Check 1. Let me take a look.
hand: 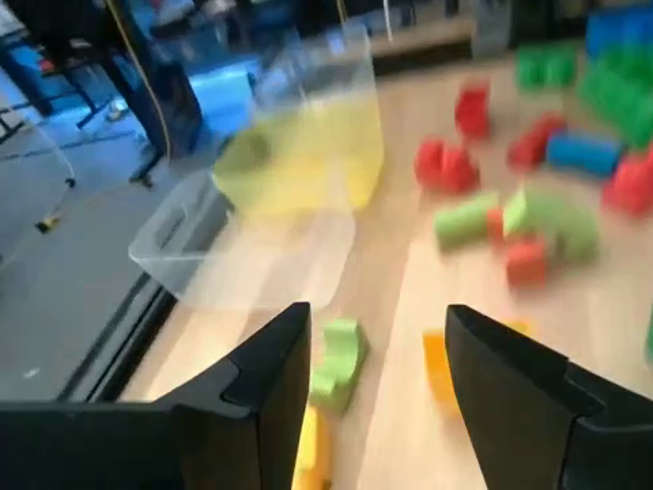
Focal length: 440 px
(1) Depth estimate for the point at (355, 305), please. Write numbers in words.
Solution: thirty-eight centimetres
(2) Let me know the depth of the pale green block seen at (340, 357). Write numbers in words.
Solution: thirty-four centimetres
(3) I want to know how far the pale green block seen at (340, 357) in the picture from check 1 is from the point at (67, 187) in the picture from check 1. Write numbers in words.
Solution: three hundred thirty-six centimetres
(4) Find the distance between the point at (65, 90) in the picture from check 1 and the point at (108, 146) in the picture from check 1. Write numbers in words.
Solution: eighty-eight centimetres
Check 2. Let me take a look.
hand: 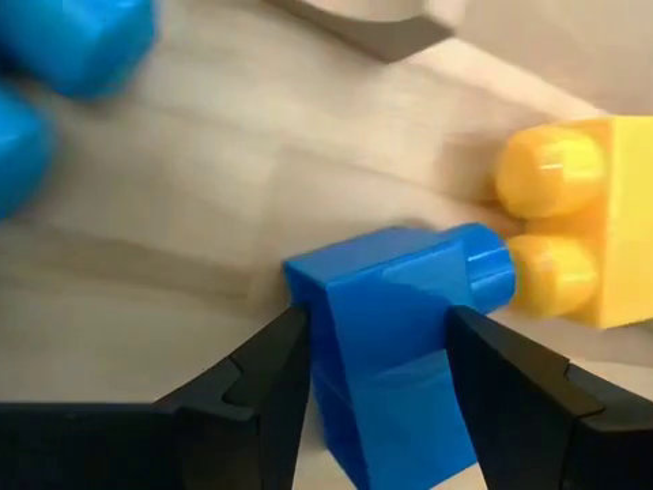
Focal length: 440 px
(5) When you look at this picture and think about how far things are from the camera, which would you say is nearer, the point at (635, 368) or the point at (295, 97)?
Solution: the point at (295, 97)
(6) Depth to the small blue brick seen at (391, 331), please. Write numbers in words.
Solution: eleven centimetres
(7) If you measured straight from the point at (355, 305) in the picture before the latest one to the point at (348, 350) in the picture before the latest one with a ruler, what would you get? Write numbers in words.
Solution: six centimetres
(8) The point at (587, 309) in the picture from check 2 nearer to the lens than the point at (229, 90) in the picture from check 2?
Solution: no
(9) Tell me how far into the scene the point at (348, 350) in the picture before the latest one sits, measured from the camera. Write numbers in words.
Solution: thirty-four centimetres
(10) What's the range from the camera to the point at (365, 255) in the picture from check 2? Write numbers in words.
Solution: eleven centimetres
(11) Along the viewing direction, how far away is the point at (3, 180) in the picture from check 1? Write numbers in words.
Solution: three hundred sixty-one centimetres
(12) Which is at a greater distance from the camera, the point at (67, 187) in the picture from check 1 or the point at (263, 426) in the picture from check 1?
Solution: the point at (67, 187) in the picture from check 1
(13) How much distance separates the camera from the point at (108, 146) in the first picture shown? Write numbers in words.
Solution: three hundred forty-one centimetres
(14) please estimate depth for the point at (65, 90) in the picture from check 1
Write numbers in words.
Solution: three hundred seventy-nine centimetres
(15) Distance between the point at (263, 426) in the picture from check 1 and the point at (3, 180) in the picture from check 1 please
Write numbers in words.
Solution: four hundred forty-seven centimetres
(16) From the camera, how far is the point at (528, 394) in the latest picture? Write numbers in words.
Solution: seven centimetres
